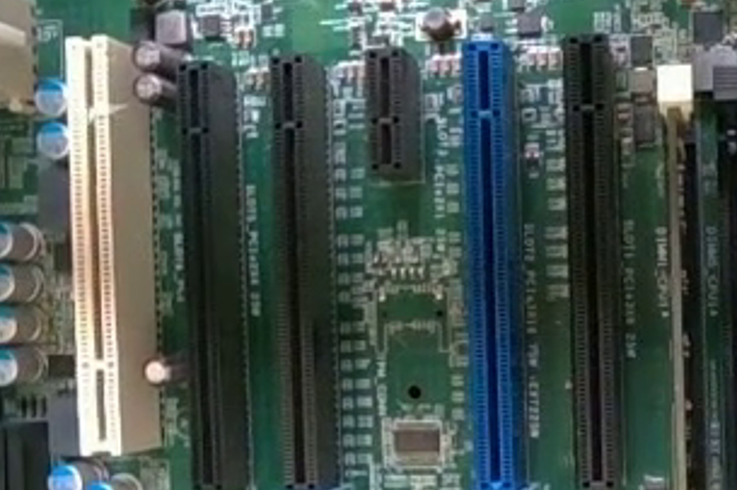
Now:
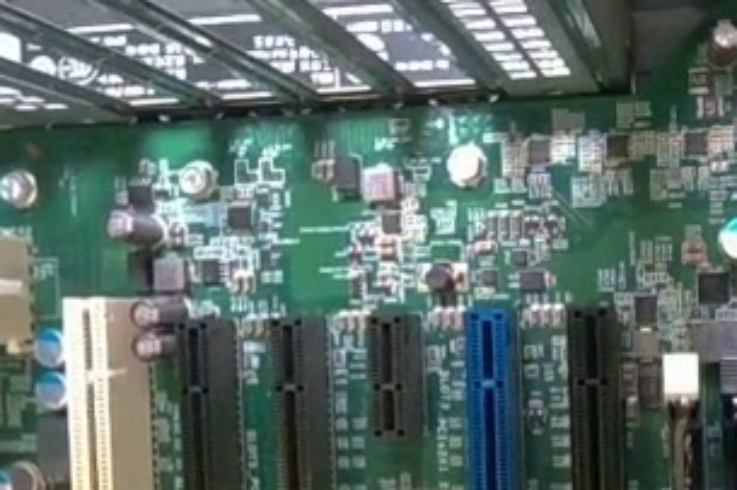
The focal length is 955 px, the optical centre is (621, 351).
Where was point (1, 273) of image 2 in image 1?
[4, 20]
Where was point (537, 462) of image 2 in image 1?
[533, 205]
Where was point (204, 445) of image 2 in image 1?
[203, 186]
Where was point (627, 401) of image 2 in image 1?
[622, 142]
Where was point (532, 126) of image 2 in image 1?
out of view
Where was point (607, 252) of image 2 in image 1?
out of view
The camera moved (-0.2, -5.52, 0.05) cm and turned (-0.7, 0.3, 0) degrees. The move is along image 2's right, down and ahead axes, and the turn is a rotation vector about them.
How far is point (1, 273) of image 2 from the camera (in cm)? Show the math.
In image 1: (4, 20)
Lens distortion: too large to triangulate
Depth ≈ 19.7 cm
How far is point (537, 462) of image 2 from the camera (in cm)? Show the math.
In image 1: (533, 205)
Lens distortion: small
Corrected for the turn = (533, 205) rotated by (0.7, -0.3, 0) degrees = (528, 193)
Shift in y = 193 − 462 = -269 px
Pixels from centre = 193 − 351 = -158 px
Depth = (focal length × move down − pixels from centre × move ahead) ÷ shift = (955 × (-5.52) − (-158) × 0.05) ÷ (-269) = (-5271.6 − (-7.9)) ÷ (-269) = -5263.7 ÷ (-269) = 19.6 cm
